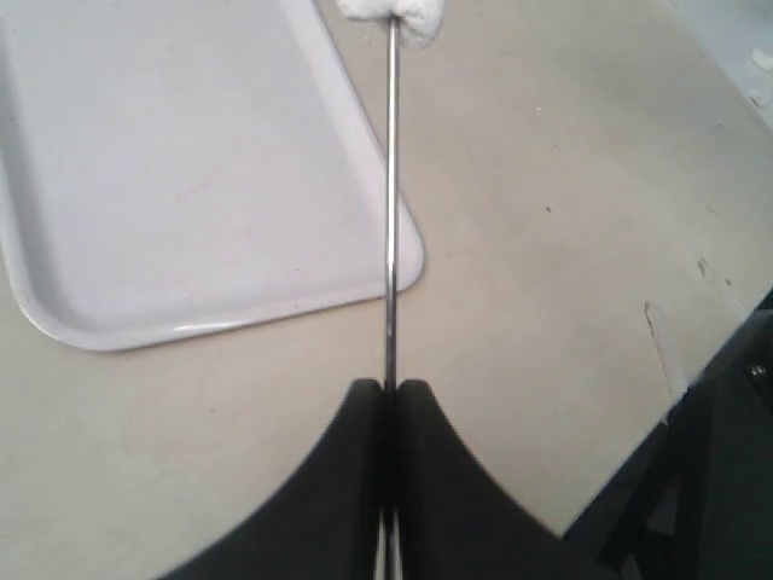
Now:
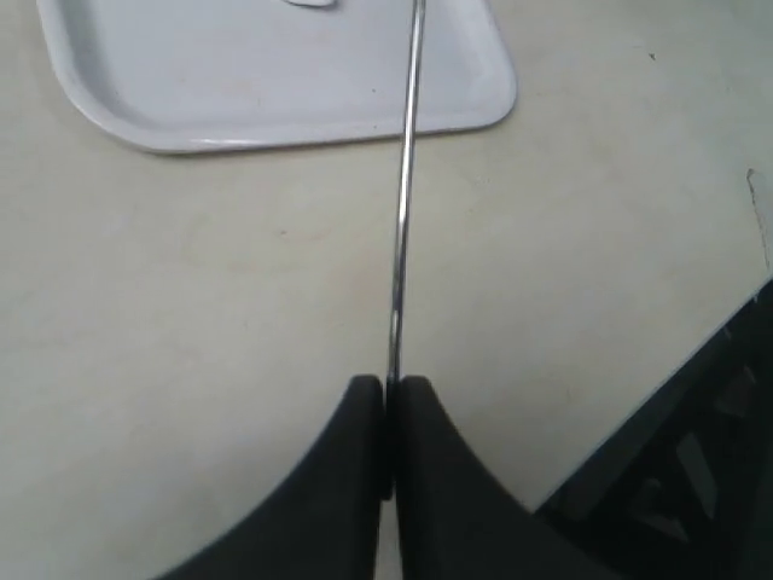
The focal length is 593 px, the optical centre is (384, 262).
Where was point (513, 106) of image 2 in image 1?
[424, 269]
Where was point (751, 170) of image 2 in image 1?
[648, 304]
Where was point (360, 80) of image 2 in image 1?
[285, 263]
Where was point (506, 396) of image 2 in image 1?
hidden
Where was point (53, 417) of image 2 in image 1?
out of view
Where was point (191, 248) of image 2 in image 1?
[127, 436]
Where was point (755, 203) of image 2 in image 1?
[654, 333]
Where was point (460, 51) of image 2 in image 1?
[375, 227]
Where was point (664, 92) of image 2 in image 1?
[562, 241]
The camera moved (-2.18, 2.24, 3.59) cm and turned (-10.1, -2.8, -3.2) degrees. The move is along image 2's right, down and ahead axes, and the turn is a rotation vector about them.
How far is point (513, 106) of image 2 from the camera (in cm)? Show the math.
Same point in image 1: (424, 269)
Lens distortion: small
Without the rotation = (424, 269) rotated by (10.1, 2.8, 3.2) degrees = (457, 167)
Parallax in y = 167 - 106 = 61 px
Pixels from centre = 167 - 262 = -95 px
Depth = (focal length * move down - pixels from centre * move ahead) / parallax = (593 * 2.24 - (-95) * 3.59) / 61 = (1328.32 - (-341.05)) / 61 = 1669.37 / 61 = 27.4 cm
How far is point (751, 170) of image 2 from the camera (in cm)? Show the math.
Same point in image 1: (648, 304)
Lens distortion: small
Without the rotation = (648, 304) rotated by (10.1, 2.8, 3.2) degrees = (684, 215)
Parallax in x = 684 - 751 = -67 px
Pixels from centre = 684 - 384 = 300 px
Depth = (focal length * move right - pixels from centre * move ahead) / parallax = (593 * (-2.18) - 300 * 3.59) / (-67) = (-1292.74 - 1077) / (-67) = -2369.74 / (-67) = 35.4 cm
